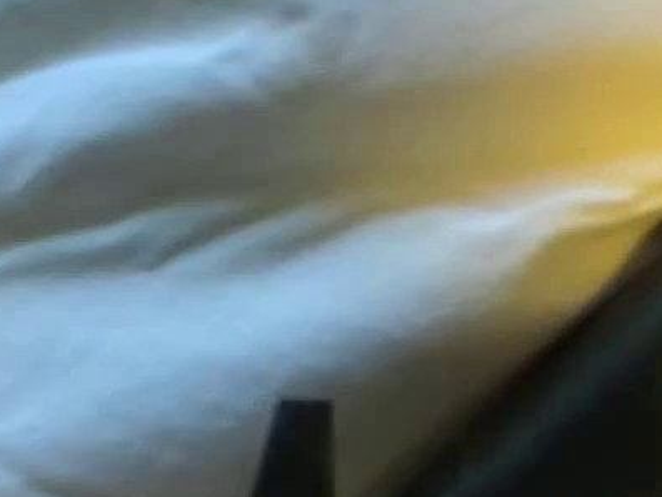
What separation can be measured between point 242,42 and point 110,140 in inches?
0.96

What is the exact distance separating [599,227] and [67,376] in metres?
0.083

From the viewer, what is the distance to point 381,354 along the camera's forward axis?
0.184 m

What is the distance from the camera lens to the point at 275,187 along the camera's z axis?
0.591 feet

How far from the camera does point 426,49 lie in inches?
6.79

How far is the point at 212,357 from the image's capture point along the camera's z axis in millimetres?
185

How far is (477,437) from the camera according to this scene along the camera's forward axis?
18.5cm

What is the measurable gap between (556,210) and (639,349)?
0.078 feet

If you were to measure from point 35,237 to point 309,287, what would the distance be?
1.63 inches

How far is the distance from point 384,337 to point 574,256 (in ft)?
0.102

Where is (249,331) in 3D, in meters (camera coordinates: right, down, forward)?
(-0.012, 0.013, 0.184)

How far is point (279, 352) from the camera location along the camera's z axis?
184 millimetres

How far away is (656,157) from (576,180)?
0.48 inches

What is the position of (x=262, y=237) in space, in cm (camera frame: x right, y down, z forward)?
(-1.0, -0.1, 18.2)

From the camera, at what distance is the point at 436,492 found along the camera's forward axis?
18.4 cm

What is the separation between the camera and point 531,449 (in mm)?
180

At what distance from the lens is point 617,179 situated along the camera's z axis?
179 mm

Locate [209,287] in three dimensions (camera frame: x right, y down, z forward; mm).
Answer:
(-18, 6, 184)
